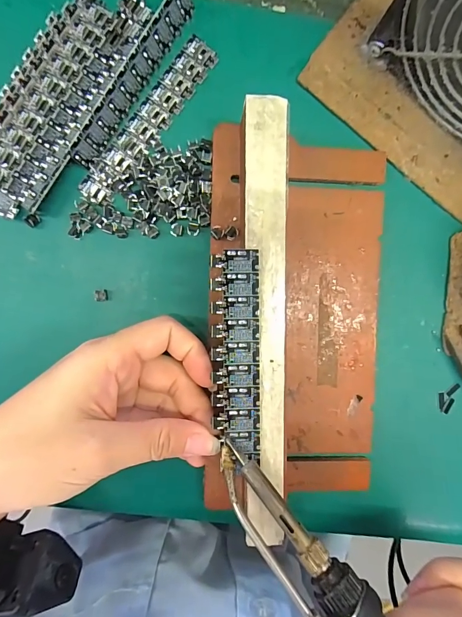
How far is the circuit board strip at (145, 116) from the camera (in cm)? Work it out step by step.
Edge pixels: (207, 45), (86, 200)
True size: about 11.0 cm
Apparent size = sqrt((207 - 86)^2 + (200 - 45)^2) = 197 px
Focal length: about 370 px
Depth = focal length * true size / apparent size = 370 * 11.0 / 197 = 20.7 cm
